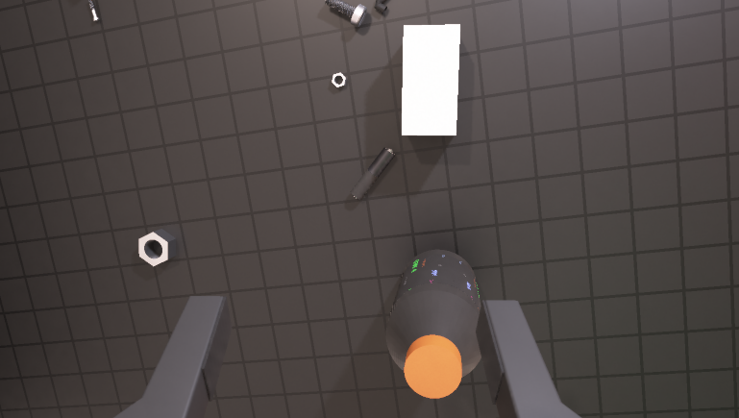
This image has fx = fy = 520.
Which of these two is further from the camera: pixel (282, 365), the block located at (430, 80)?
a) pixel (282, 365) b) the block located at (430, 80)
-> a) pixel (282, 365)
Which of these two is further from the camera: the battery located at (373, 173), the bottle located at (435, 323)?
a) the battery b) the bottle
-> a) the battery
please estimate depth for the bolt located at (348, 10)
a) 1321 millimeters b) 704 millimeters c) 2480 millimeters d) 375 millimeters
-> d) 375 millimeters
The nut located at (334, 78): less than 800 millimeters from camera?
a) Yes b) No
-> a) Yes
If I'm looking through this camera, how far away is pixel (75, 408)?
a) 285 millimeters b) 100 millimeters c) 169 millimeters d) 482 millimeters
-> d) 482 millimeters
